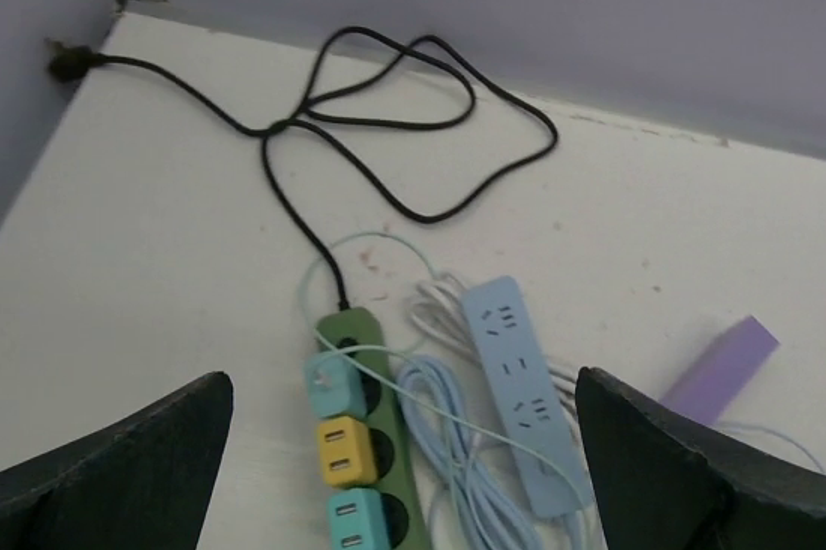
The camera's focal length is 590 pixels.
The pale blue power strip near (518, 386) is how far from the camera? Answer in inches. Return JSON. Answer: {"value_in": 16.6}
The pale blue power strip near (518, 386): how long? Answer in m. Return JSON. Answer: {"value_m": 0.171}
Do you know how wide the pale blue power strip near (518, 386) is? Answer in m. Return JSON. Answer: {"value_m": 0.042}
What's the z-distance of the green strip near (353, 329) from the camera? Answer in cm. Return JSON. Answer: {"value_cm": 44.6}
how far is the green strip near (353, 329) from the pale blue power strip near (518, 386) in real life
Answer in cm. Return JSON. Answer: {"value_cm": 13.1}
